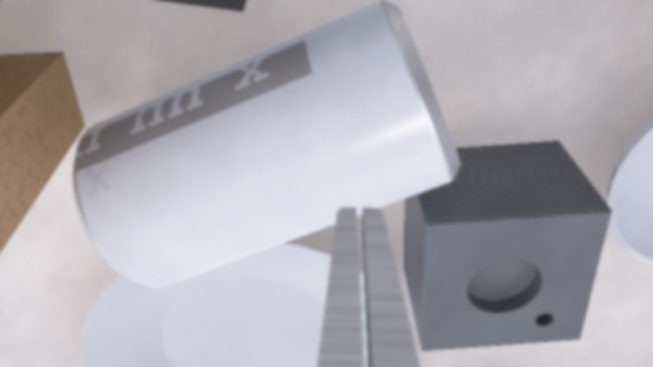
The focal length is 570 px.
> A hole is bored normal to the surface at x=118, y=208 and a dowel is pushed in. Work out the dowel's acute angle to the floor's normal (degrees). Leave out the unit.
29
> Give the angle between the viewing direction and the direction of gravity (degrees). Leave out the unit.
35
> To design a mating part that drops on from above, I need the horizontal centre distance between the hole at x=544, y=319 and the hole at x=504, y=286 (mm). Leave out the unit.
28
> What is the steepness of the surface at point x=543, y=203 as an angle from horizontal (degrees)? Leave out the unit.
90
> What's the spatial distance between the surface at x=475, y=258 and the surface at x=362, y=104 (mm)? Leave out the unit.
86
